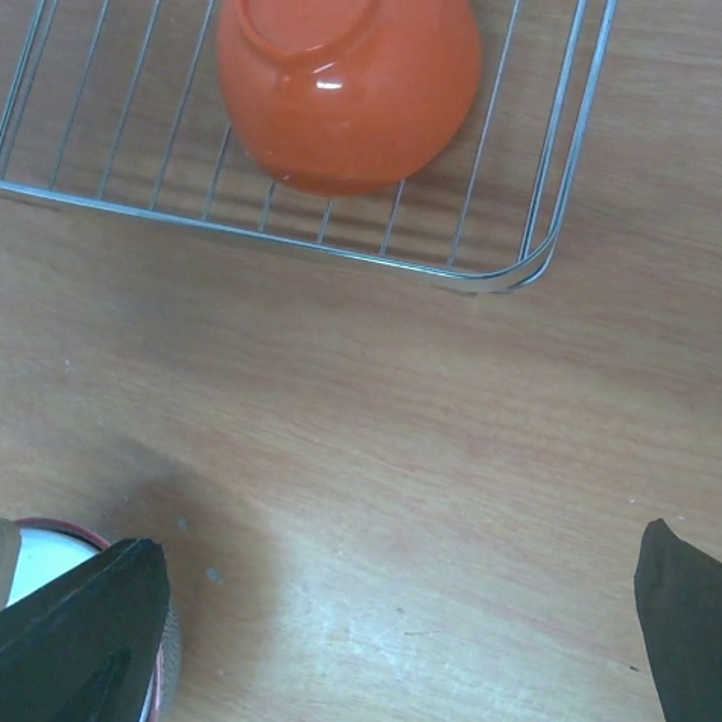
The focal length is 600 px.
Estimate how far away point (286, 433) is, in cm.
28.4
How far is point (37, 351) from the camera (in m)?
0.320
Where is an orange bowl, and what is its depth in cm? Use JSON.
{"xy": [347, 91], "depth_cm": 22.1}
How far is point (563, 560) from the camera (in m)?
0.250
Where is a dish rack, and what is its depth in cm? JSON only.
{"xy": [79, 105], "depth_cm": 33.4}
